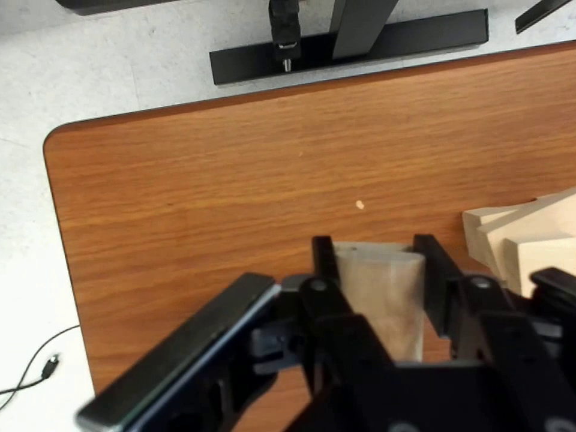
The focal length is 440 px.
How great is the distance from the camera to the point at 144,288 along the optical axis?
29.8 centimetres

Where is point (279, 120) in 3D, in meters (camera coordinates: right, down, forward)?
(-0.005, -0.060, 0.276)

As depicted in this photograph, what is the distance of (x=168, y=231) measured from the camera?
11.48 inches

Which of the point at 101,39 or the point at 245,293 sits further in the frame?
the point at 101,39

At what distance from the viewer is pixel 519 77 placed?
0.266 m

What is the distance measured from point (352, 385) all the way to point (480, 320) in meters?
0.044

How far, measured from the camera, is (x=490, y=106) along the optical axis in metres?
0.269

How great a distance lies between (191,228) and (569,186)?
0.805ft

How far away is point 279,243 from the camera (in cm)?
28.8

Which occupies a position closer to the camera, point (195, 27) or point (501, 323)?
point (501, 323)

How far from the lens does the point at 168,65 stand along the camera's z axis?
101.2cm

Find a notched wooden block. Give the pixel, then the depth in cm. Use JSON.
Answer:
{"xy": [384, 294], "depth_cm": 16.5}

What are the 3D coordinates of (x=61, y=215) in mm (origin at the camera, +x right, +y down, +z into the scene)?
(-148, -1, 294)

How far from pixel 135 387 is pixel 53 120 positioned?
43.88 inches

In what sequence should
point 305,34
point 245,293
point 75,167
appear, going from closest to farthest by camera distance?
point 245,293, point 75,167, point 305,34

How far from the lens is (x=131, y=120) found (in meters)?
0.282

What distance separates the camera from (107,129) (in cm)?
28.3

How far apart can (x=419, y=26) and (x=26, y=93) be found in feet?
2.953
